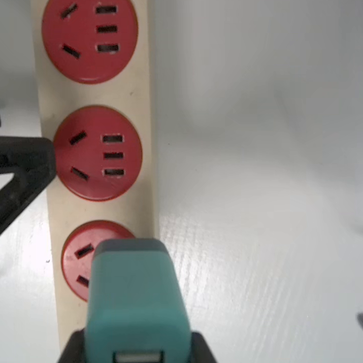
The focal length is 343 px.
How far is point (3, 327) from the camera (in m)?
0.193
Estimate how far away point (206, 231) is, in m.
0.170
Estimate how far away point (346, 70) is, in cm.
15.0
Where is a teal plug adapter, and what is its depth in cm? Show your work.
Location: (131, 293)
Endpoints: (83, 351), (190, 351)
Span in pixels = 190 − 83 = 107 px
Real span ≈ 2.5 cm
Distance = focal length × real span ÷ span in pixels = 343 × 2.5 ÷ 107 = 8.0 cm
